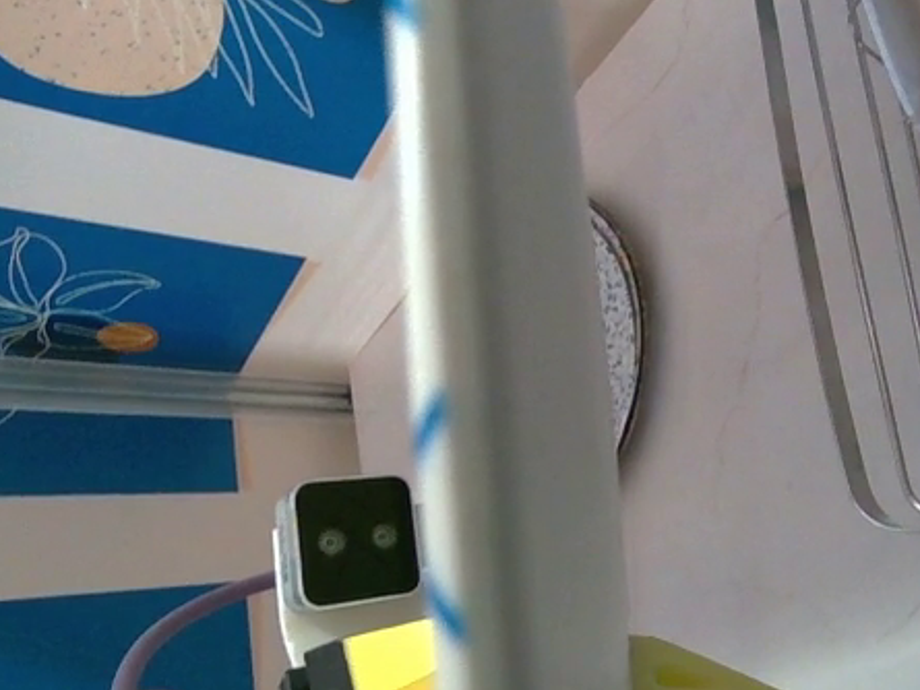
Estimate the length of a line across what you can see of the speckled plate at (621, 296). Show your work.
Actual size ≈ 14.9 cm
Edge pixels: (612, 226), (634, 425)
Size in the image = √((634 − 612)² + (425 − 226)²) = 200 px
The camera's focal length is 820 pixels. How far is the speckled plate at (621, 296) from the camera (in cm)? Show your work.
Depth = focal length × actual size / size in the image = 820 × 14.9 / 200 = 61.1 cm
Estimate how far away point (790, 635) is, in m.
0.48
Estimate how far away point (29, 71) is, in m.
0.57
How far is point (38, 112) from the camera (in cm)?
60.0
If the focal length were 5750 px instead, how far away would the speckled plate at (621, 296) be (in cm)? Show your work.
Depth = focal length × actual size / size in the image = 5750 × 14.9 / 200 = 428.4 cm
